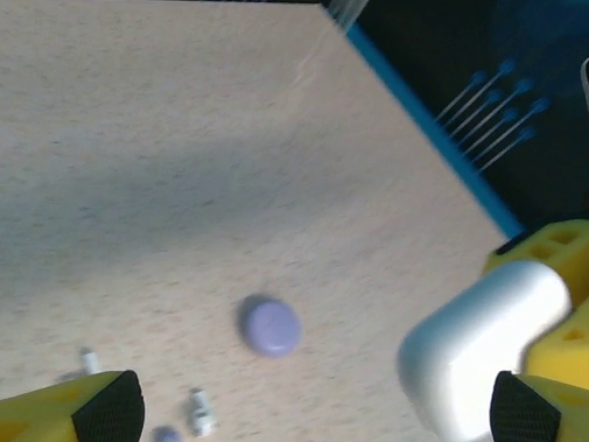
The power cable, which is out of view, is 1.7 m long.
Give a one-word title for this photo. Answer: Tabletop
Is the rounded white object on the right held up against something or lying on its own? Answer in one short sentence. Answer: It is up against a yellow object.
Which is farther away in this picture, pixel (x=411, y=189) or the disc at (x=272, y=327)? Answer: In terms of distance to the camera, between pixel (x=411, y=189) and the disc at (x=272, y=327) the larger belongs to pixel (x=411, y=189).
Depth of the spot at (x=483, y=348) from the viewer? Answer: The camera's distance to the spot at (x=483, y=348) comes out to 12.4 cm.
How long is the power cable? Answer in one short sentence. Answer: The power cable is 1.7 m long.
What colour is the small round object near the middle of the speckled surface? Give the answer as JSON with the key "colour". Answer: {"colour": "purple"}
